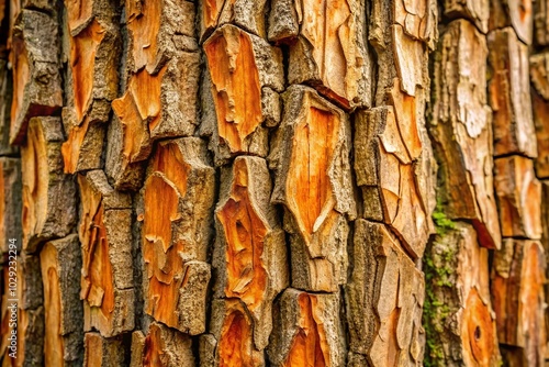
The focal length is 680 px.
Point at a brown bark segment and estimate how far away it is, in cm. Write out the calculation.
Position in the image: (465, 130)
Edges: (456, 22), (484, 246)
Span in pixels = √((484 − 456)² + (246 − 22)²) = 226 px
Real span ≈ 14.5 cm
Distance from the camera = focal length × real span / span in pixels = 680 × 14.5 / 226 = 43.6 cm
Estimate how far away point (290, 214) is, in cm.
36.8
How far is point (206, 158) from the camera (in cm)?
38.2
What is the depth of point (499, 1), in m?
0.480
